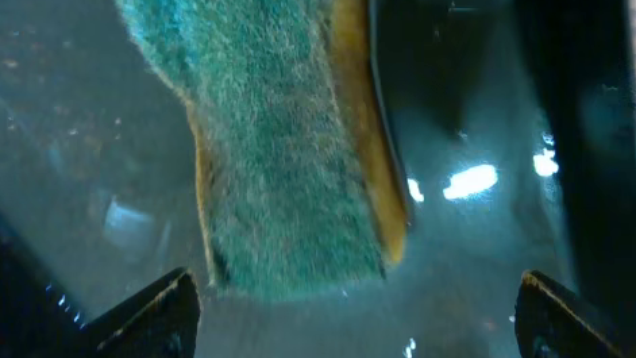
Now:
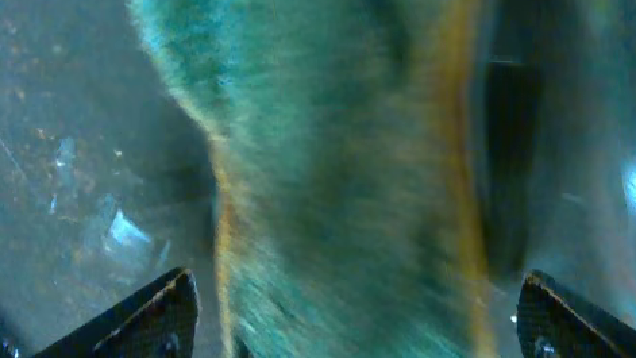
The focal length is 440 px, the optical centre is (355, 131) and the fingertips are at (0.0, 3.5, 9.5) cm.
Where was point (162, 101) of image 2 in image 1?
[146, 76]
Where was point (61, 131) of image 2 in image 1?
[73, 108]
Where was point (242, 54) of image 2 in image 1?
[197, 41]
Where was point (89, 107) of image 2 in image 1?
[93, 87]
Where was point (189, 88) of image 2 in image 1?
[164, 66]
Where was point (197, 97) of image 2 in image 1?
[170, 72]
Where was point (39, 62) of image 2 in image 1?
[53, 54]
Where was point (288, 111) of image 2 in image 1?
[230, 78]
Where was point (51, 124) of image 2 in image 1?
[65, 102]
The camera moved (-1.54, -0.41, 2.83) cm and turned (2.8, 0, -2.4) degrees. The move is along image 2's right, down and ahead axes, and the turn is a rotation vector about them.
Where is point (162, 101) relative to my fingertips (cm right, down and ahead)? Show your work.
In image 1: (146, 76)
Lens distortion: small, but the point shifts too little to triangulate reliably
Depth by eye ≈ 9.0 cm
Right of the camera = (x - centre x) × depth / focal length = (162 - 355) × 9.0 / 440 = -3.9 cm
Down from the camera = (y - centre y) × depth / focal length = (101 - 131) × 9.0 / 440 = -0.6 cm
From the fingertips = (right, down, depth) - fingertips = (-3.9, -0.6, 9.0) - (0.0, 3.5, 9.5) = (-3.9, -4.1, -0.5) cm
Between the fingers? no
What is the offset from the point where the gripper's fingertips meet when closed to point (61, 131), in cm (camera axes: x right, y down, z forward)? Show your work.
In image 1: (73, 108)
Lens distortion: small
Corrected for the turn = (73, 108) rotated by (-2.8, 0, 2.4) degrees = (74, 118)
Disparity in x = 74 - 61 = 13 px
Pixels from centre = 74 - 355 = -281 px
Depth = (focal length × move right - pixels from centre × move ahead) / disparity = (440 × (-1.54) - (-281) × 2.83) / 13 = (-677.6 - (-795.23)) / 13 = 117.63 / 13 = 9.0 cm
Right of the camera = (x - centre x) × depth / focal length = (61 - 355) × 9.0 / 440 = -6.0 cm
Down from the camera = (y - centre y) × depth / focal length = (131 - 131) × 9.0 / 440 = 0.0 cm
From the fingertips = (right, down, depth) - fingertips = (-6.0, 0.0, 9.0) - (0.0, 3.5, 9.5) = (-6.0, -3.5, -0.5) cm
Between the fingers? no
